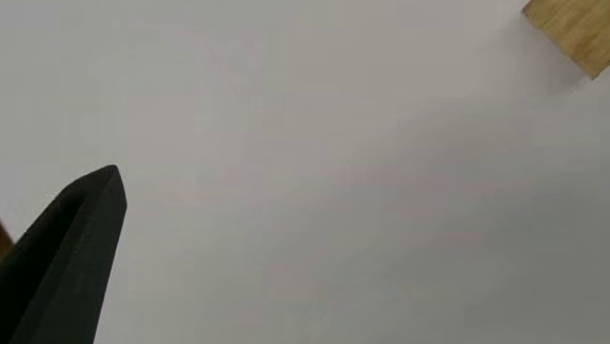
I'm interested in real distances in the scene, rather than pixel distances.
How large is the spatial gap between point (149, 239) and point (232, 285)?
44 millimetres

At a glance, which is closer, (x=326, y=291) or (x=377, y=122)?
(x=377, y=122)

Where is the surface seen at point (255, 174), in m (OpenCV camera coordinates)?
(-0.020, 0.001, 0.281)

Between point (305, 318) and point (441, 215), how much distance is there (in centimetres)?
7.7

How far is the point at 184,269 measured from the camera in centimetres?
30.6

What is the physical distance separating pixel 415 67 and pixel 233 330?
0.143m

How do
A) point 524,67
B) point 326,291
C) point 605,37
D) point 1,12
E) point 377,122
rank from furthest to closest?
point 1,12 → point 326,291 → point 377,122 → point 524,67 → point 605,37

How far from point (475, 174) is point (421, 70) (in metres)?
0.043

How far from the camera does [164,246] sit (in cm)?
30.7

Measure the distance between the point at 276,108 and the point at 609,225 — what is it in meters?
0.131

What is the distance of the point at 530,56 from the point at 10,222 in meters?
0.252

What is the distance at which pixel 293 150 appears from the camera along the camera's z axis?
0.893ft

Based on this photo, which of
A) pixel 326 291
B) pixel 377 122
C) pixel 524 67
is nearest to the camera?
pixel 524 67

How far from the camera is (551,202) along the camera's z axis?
0.239 metres

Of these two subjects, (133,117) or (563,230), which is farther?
(133,117)

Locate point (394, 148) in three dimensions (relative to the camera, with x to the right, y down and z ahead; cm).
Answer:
(3.4, -0.9, 25.6)

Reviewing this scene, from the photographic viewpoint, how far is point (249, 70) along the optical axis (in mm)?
272

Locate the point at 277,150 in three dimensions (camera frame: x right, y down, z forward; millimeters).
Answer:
(-11, -8, 275)

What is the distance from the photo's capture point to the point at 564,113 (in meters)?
0.230

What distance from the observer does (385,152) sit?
0.258m

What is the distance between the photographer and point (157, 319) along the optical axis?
318 millimetres

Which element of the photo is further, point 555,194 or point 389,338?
point 389,338

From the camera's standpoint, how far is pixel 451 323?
10.38 inches
